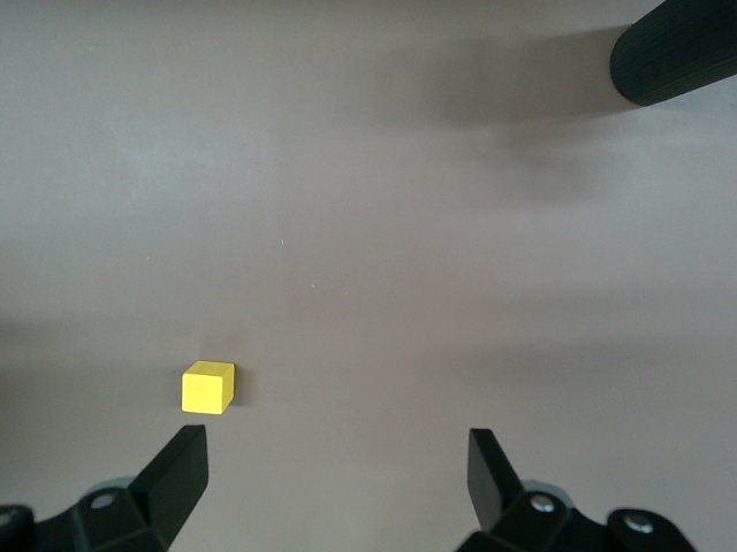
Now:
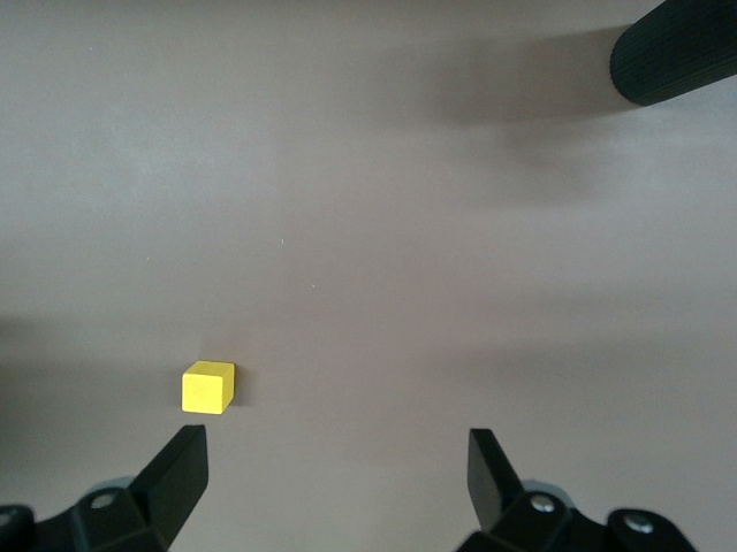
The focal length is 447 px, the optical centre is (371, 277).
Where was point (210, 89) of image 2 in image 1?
[210, 89]
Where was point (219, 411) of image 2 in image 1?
[219, 411]
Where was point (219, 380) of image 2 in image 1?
[219, 380]
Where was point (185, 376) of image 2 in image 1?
[185, 376]
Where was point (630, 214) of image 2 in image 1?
[630, 214]
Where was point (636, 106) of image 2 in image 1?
[635, 106]
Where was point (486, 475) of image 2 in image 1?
on the gripper
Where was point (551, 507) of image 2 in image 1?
on the gripper
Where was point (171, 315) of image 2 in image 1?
[170, 315]
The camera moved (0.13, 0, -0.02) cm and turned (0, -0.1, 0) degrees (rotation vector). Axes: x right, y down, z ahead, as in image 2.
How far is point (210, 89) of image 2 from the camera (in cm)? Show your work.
In image 1: (210, 89)
Lens distortion: small
Without the rotation = (210, 89) rotated by (0, 0.1, 0) degrees = (211, 89)
Disparity in x = 211 − 210 = 1 px, too small to triangulate
Depth by eye ≈ 52.9 cm
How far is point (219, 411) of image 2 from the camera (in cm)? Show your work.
In image 1: (219, 411)
Lens distortion: small
Without the rotation = (219, 411) rotated by (0, 0.1, 0) degrees = (220, 411)
Disparity in x = 220 − 219 = 1 px, too small to triangulate
Depth by eye ≈ 53.9 cm
